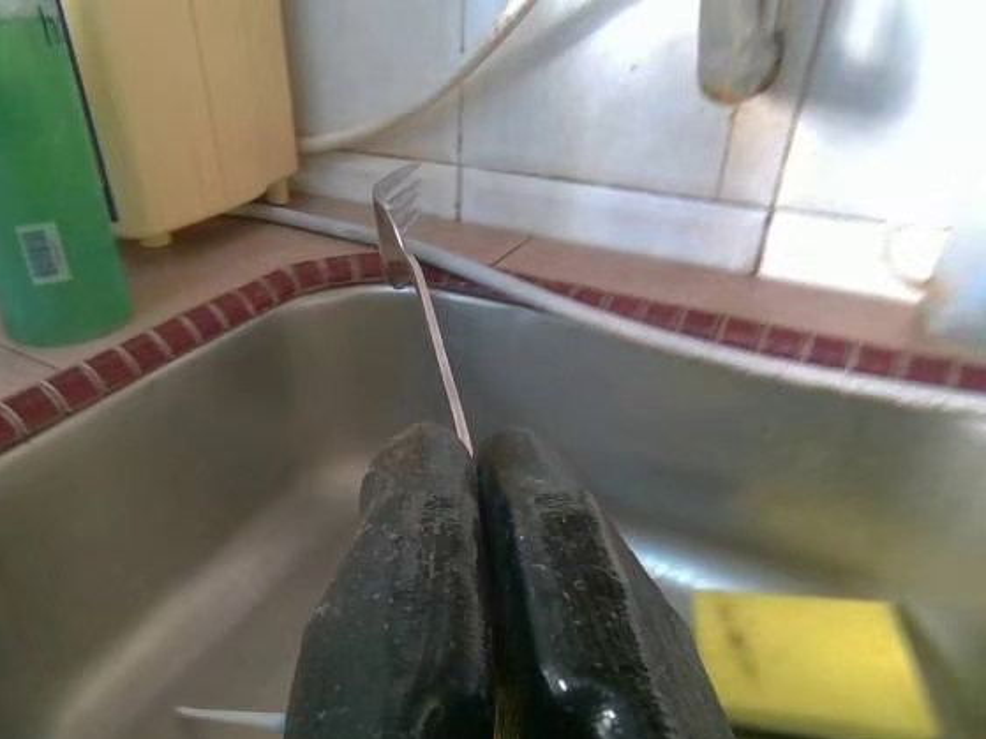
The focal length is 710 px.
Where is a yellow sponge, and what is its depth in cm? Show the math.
Position in the image: (819, 669)
Edge pixels: (811, 737), (821, 598)
Span in pixels = sqrt((821 - 811)^2 + (737 - 598)^2) = 139 px
Physical span: about 6.7 cm
Distance from the camera = focal length * physical span / span in pixels = 710 * 6.7 / 139 = 34.2 cm
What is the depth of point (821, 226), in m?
0.369
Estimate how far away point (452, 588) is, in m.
0.062
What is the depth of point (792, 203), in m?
0.372
